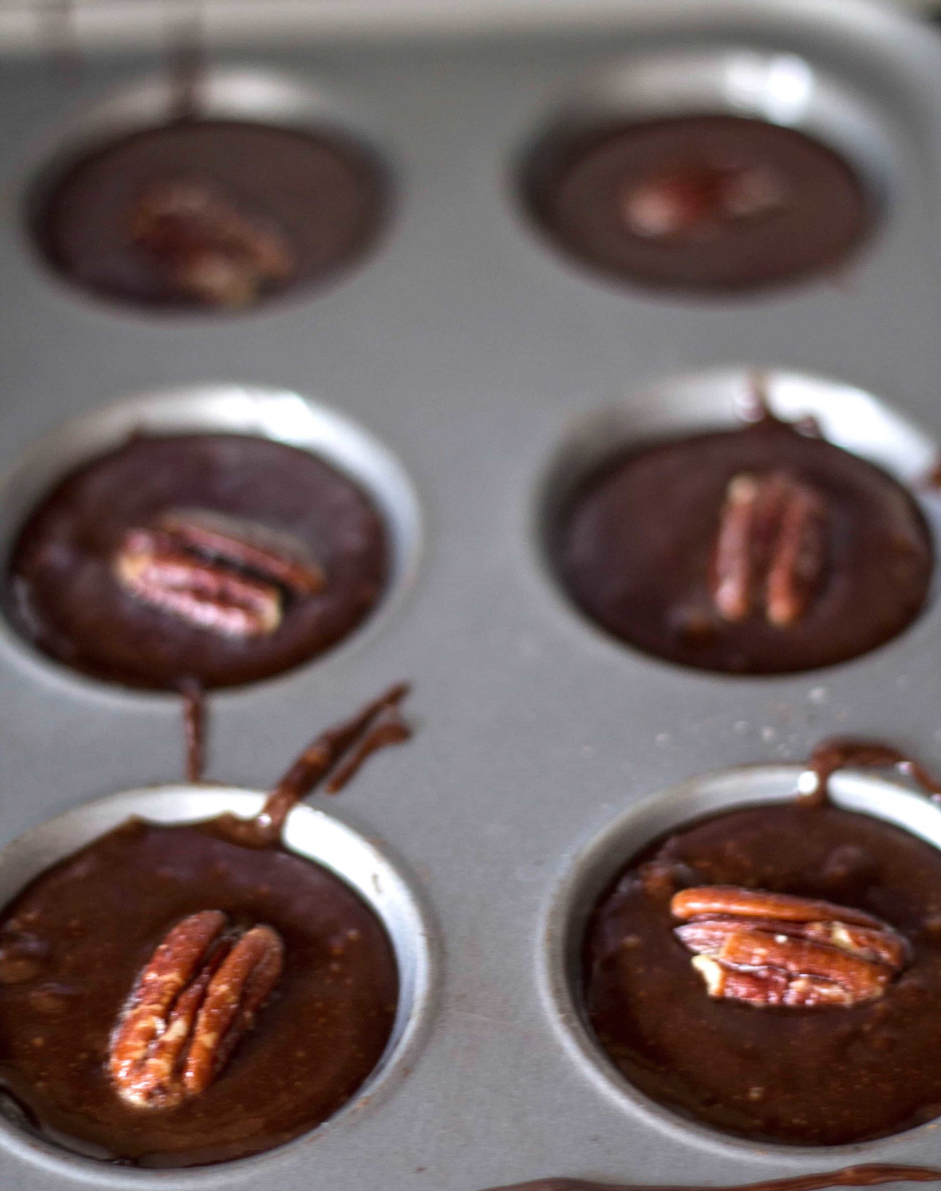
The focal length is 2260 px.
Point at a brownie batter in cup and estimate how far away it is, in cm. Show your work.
Position in the image: (746, 552)
Endpoints: (549, 545), (931, 558)
Span in pixels = sqrt((931 - 549)^2 + (558 - 545)^2) = 382 px
Physical span: about 6.1 cm
Distance = focal length * physical span / span in pixels = 2260 * 6.1 / 382 = 36.1 cm
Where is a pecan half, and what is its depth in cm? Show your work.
Position in the image: (786, 947)
Endpoints: (677, 928), (901, 968)
Span in pixels = sqrt((901 - 677)^2 + (968 - 928)^2) = 228 px
Physical span: about 3.1 cm
Distance = focal length * physical span / span in pixels = 2260 * 3.1 / 228 = 30.7 cm
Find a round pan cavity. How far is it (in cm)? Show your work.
Position in the image: (717, 174)
Endpoints: (521, 181), (899, 163)
Span in pixels = sqrt((899 - 521)^2 + (181 - 163)^2) = 378 px
Physical span: about 7.4 cm
Distance = focal length * physical span / span in pixels = 2260 * 7.4 / 378 = 44.2 cm
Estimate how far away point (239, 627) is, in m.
0.352
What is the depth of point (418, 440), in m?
0.374
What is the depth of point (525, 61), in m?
0.457
